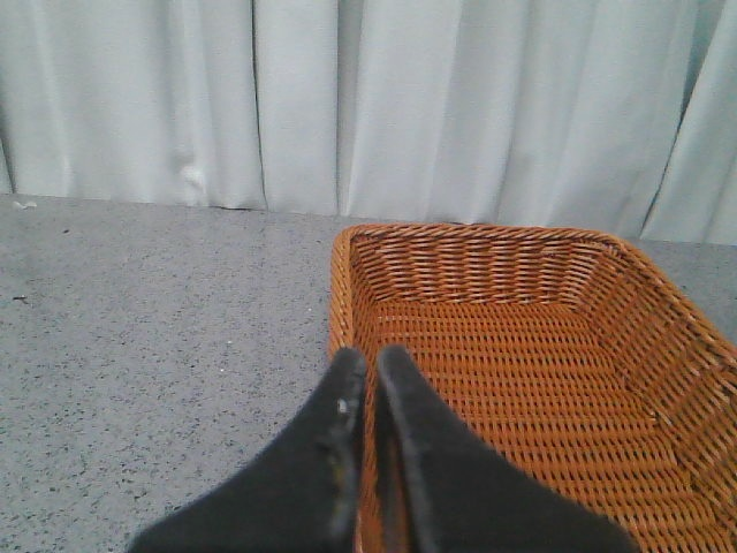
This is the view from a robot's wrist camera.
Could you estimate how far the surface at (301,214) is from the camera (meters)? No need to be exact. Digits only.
0.64
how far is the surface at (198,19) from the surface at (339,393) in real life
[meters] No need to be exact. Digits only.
0.52
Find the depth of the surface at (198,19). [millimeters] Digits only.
533
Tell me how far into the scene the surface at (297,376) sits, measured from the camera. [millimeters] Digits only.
394
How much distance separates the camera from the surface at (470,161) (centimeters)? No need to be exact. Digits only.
61
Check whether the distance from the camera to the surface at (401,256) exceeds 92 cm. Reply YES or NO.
NO
